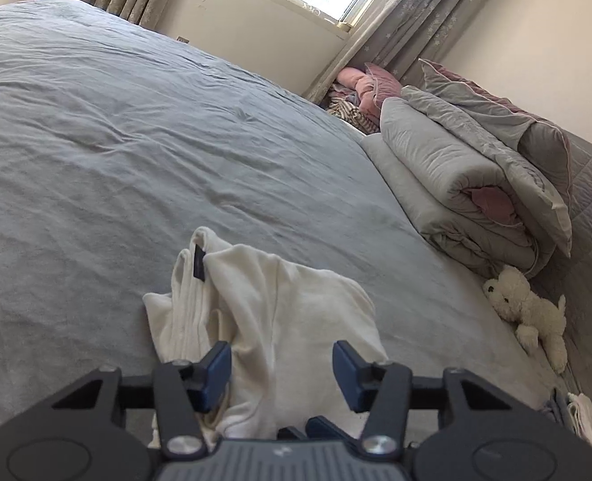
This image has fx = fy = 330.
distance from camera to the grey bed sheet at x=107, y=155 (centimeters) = 31.6
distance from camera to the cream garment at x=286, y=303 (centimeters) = 22.8
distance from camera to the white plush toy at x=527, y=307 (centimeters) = 60.8
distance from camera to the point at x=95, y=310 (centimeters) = 18.7
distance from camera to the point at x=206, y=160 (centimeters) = 43.7
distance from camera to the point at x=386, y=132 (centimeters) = 100.9
